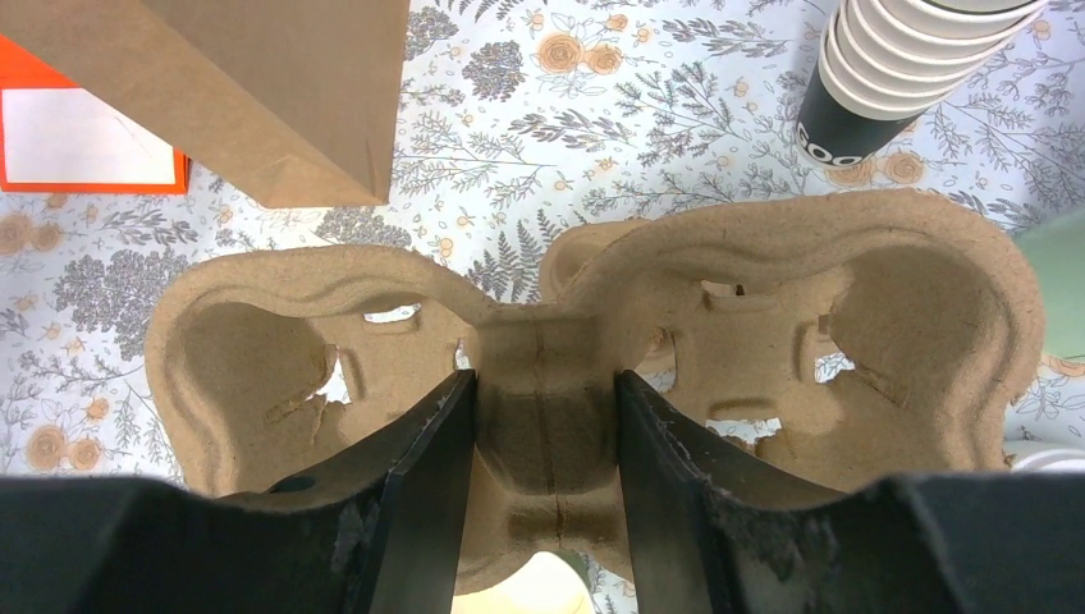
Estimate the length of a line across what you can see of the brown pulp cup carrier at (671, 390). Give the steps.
Real span: about 21.1 cm
Edge pixels: (172, 441), (1037, 354)
Span in pixels = sqrt((1037 - 172)^2 + (441 - 354)^2) = 869 px
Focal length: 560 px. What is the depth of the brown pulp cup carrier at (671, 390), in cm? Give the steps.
Distance = focal length * real span / span in pixels = 560 * 21.1 / 869 = 13.6 cm
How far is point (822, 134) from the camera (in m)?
0.397
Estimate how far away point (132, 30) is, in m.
0.274
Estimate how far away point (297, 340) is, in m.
0.163
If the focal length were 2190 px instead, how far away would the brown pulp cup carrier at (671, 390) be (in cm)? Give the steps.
Distance = focal length * real span / span in pixels = 2190 * 21.1 / 869 = 53.2 cm
